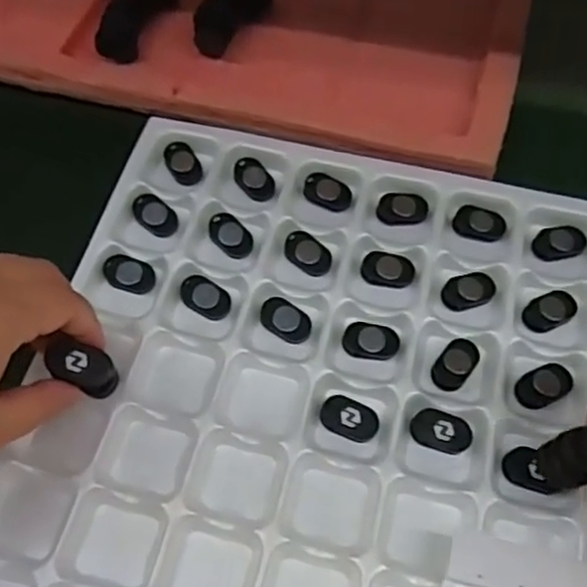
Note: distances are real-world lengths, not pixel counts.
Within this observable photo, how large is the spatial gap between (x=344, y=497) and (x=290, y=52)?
0.995 feet

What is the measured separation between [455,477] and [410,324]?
0.08 metres

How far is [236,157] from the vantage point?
404mm

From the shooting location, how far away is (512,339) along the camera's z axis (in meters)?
0.35

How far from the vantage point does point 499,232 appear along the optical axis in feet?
1.27

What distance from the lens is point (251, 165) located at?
40.4cm

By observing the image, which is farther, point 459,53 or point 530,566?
point 459,53

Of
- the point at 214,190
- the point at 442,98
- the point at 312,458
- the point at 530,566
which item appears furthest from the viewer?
the point at 442,98

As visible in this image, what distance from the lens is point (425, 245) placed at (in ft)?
1.23

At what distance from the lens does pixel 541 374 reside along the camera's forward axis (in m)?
0.34

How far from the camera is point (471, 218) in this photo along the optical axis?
38.8cm

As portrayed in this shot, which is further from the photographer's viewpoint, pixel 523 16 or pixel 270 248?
pixel 523 16

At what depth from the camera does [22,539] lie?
1.038ft

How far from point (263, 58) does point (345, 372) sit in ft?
0.78

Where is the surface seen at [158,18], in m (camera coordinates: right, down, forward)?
(-0.093, -0.190, 0.471)

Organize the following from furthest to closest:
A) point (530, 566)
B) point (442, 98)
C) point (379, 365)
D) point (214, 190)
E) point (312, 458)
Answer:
point (442, 98) > point (214, 190) > point (379, 365) > point (312, 458) > point (530, 566)

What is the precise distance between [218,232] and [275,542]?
0.554 ft

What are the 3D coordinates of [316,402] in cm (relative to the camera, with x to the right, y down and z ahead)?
(1.1, 5.4, 33.6)

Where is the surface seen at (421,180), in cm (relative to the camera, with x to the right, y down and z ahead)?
(7.4, -6.5, 39.4)

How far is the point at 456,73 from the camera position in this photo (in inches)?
17.86

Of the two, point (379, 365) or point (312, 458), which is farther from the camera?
point (379, 365)

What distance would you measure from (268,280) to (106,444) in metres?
0.12

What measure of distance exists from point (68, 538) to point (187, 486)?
0.190 feet
